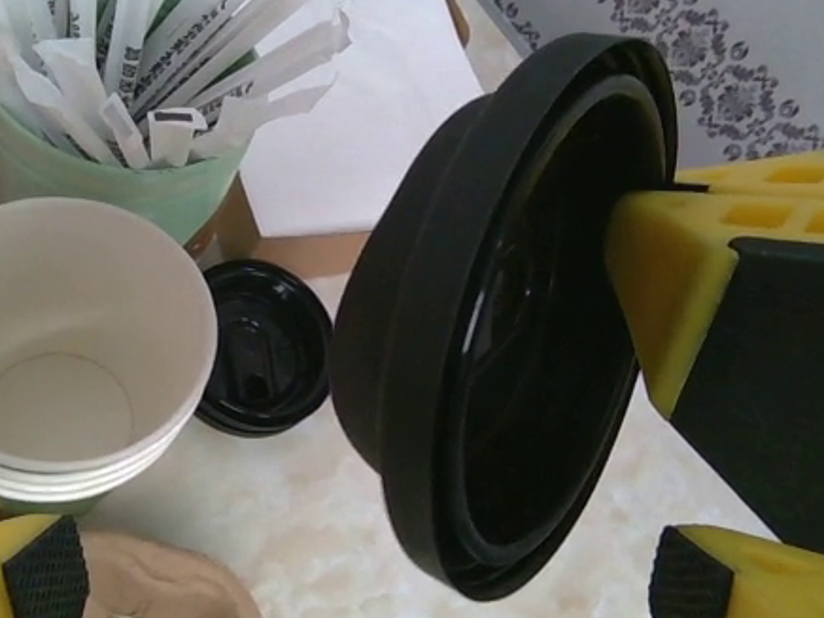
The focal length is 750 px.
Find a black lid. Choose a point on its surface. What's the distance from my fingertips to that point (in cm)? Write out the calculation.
Where the fingertips would meet: at (369, 557), depth ≈ 9.4 cm
Black lid: at (269, 382), depth ≈ 38.3 cm
Forward = object depth − fingertip depth = 38.3 − 9.4 = 28.9 cm
Right of the fingertips ≈ -4.9 cm
Down from the fingertips ≈ 1.5 cm
Straight-line distance = √(forward² + right² + down²) = √(28.9² + (-4.9)² + 1.5²) = 29.4 cm
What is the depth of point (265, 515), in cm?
37.4
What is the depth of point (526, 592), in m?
0.409
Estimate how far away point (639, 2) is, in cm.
62.9
